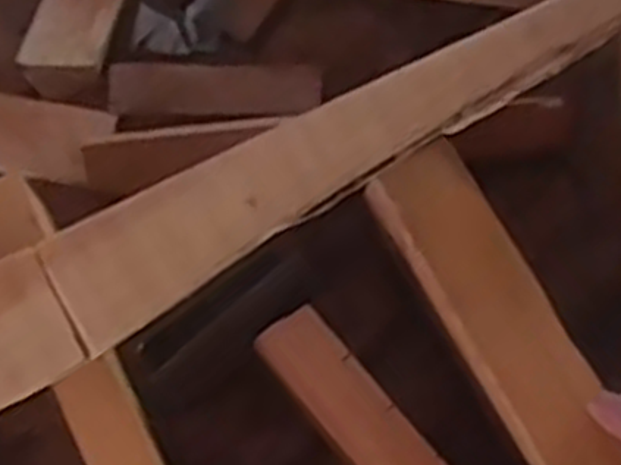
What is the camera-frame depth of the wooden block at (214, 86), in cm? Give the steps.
Edges: (107, 90), (322, 90)
Physical size across the view ≈ 13.0 cm
Size in pixels = 322 - 107 = 215 px
Focal length ≈ 1060 px
Distance from the camera = focal length * physical size / size in pixels = 1060 * 13.0 / 215 = 64.1 cm
